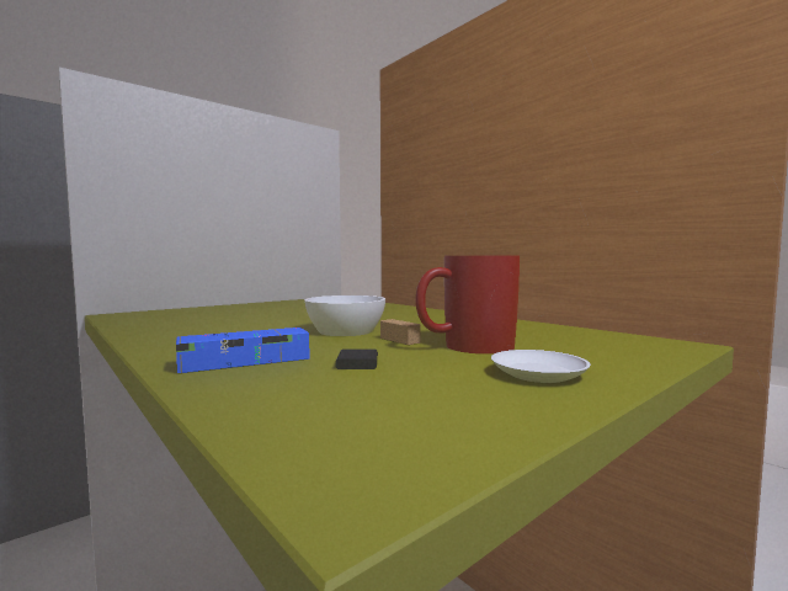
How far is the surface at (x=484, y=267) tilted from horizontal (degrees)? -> 90
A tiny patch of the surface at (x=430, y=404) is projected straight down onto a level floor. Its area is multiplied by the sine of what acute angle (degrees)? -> 90
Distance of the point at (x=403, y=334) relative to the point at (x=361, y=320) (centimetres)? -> 6.7
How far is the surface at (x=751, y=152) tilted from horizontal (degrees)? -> 90
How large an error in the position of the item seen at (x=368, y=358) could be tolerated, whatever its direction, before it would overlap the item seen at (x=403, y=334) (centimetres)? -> 6.2
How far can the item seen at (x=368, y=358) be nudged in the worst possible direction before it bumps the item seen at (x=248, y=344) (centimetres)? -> 2.9
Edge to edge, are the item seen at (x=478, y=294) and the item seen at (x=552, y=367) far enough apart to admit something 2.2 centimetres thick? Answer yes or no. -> Yes
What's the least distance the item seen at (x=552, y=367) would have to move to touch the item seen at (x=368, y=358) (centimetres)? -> 9.9
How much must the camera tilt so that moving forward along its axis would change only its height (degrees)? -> 85
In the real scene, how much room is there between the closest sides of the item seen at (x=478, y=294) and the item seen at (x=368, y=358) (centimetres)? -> 5.5
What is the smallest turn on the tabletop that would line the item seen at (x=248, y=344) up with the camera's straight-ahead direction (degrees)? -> 64
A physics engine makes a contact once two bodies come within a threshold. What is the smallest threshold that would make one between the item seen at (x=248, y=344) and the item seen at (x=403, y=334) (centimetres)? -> 10.8
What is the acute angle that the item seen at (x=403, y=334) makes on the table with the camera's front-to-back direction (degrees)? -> 39
